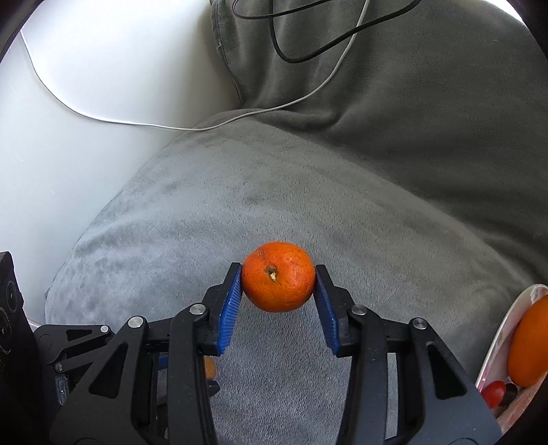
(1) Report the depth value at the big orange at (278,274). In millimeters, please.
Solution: I'd estimate 102 mm.
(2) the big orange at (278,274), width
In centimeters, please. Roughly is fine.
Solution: It's about 4 cm across.
